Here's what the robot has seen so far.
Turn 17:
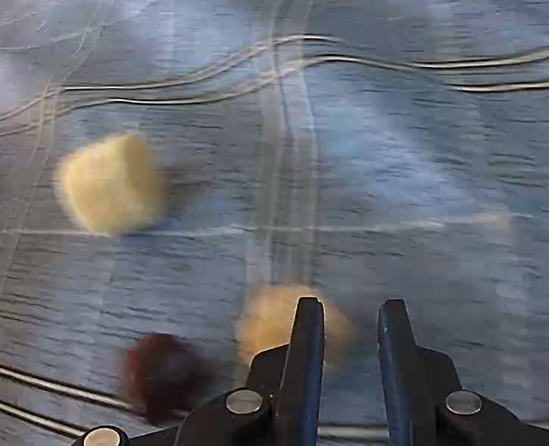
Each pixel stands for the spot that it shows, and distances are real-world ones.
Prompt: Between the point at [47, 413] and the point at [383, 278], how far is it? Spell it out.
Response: one hundred forty-three millimetres

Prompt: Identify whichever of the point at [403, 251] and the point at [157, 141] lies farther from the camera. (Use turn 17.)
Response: the point at [157, 141]

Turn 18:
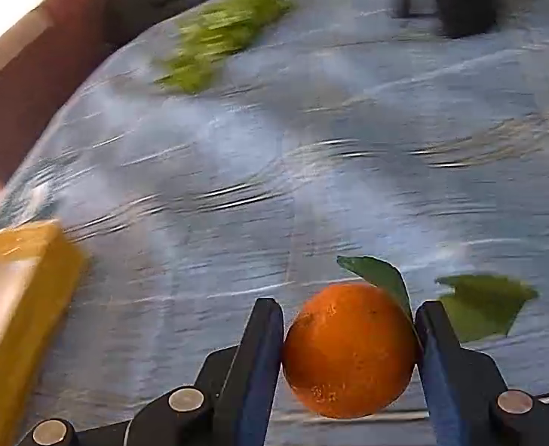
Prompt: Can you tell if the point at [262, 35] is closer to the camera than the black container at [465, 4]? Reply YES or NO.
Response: NO

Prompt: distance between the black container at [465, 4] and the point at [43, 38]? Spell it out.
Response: one thousand six hundred seventeen millimetres

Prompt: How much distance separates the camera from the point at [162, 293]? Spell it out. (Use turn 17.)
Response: one hundred seventy-two millimetres

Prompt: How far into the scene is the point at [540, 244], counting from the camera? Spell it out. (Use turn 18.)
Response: one hundred seventy-two millimetres

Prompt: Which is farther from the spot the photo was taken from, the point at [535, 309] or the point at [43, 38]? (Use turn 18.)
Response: the point at [43, 38]

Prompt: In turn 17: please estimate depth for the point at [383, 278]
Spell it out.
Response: one hundred forty-eight millimetres

